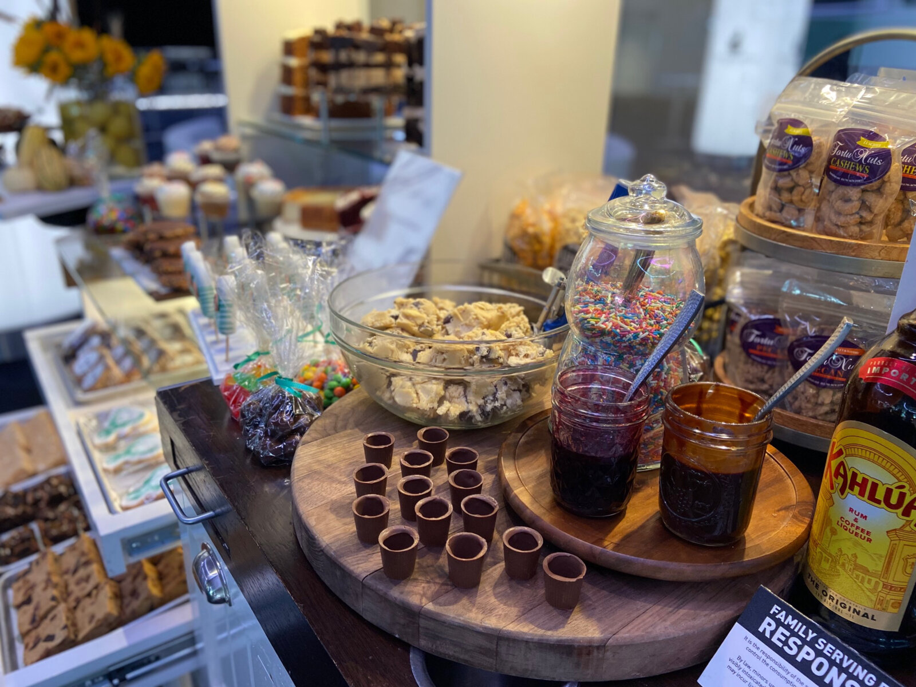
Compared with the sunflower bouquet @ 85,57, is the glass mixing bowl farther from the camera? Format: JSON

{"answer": false}

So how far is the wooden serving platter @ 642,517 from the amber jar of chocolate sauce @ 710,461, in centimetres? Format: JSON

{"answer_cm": 10.0}

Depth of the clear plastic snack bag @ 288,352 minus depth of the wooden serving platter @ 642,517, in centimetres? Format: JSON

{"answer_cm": 26.5}

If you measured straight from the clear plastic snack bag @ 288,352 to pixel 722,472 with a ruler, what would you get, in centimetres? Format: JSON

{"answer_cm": 56.0}

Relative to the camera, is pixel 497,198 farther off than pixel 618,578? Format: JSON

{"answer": true}

